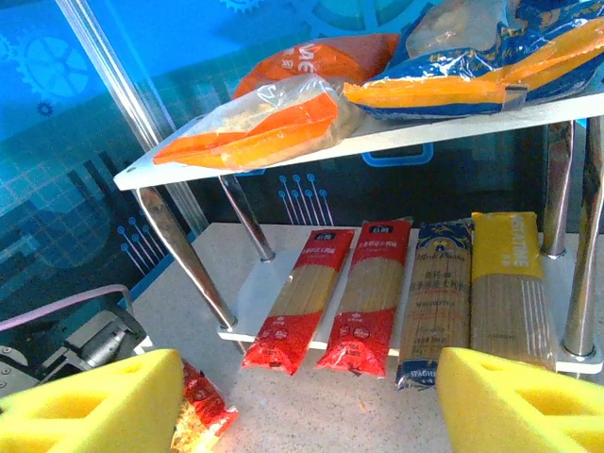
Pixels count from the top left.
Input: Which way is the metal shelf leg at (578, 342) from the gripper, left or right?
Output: Right.
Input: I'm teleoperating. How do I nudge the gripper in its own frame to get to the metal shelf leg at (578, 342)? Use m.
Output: Right 0.278m, down 0.195m and forward 0.217m.
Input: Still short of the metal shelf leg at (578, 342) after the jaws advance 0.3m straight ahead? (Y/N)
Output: N.
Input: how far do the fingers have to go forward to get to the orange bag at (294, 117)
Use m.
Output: 0.204m.
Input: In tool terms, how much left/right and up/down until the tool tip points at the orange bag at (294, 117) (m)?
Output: Left 0.008m and up 0.028m.
